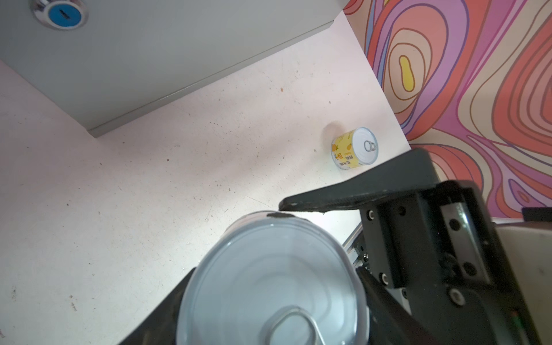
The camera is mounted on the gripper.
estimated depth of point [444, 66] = 0.476 metres.
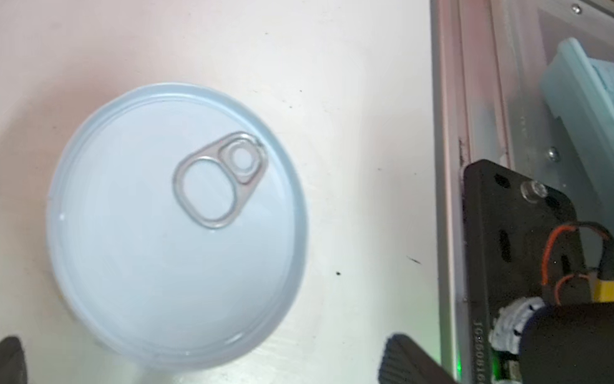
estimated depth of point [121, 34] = 0.181 metres.
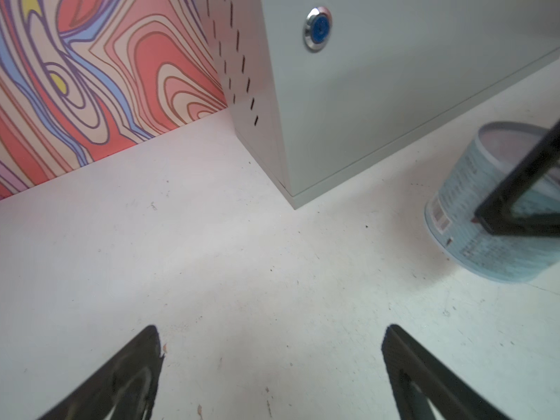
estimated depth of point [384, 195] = 0.296 metres.
